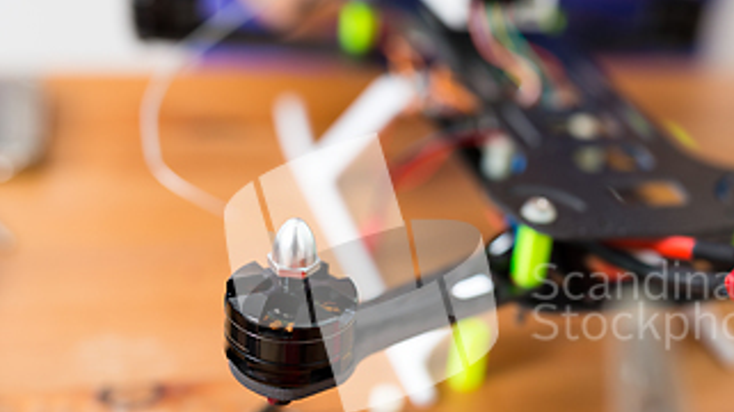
> dist the red wire seen at 666,246 to the drone seen at 538,181?
A. 1.8 cm
B. 3.8 cm
B.
> Give the range difference of the drone seen at 538,181 relative to the brushless motor seen at 291,321.
A. 12.3 cm
B. 6.0 cm
B.
> Please identify which of the red wire seen at 666,246 and the spot at 538,339 is nearest the camera.
A. the spot at 538,339
B. the red wire seen at 666,246
B.
> How far off is the spot at 257,291 from whoever took this picture?
A. 113.2 cm
B. 53.7 cm
C. 238.7 cm
D. 25.5 cm
D.
> What depth does the camera see the spot at 579,225 at?
A. 41.7 cm
B. 29.5 cm
C. 20.8 cm
D. 59.1 cm
B.
> how far between the spot at 538,339 and the brushless motor seen at 291,321
A. 44.3 cm
B. 27.7 cm
C. 10.9 cm
D. 17.3 cm
C.
